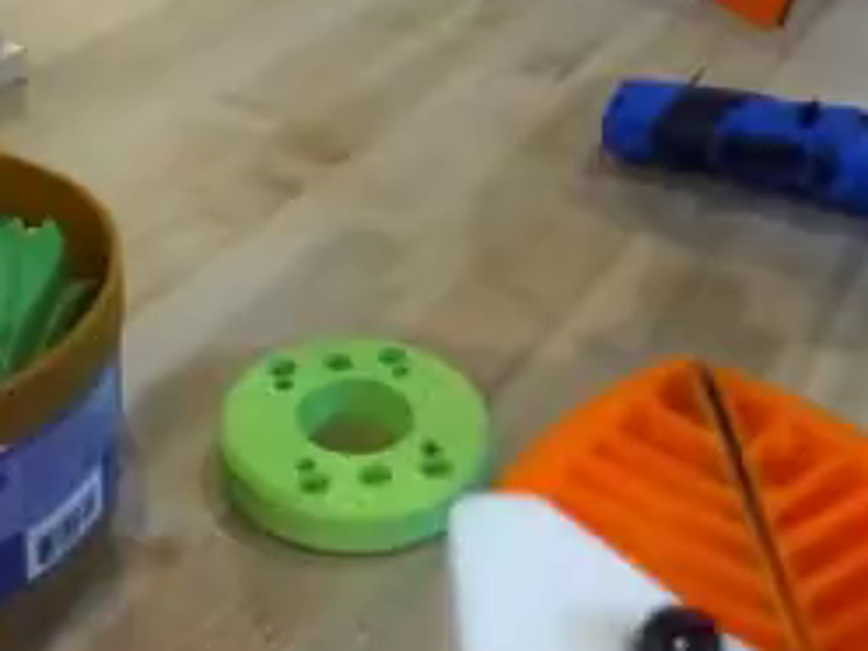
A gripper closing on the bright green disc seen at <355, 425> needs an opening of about 8.4cm.
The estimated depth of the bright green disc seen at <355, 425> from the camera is 42.8cm.
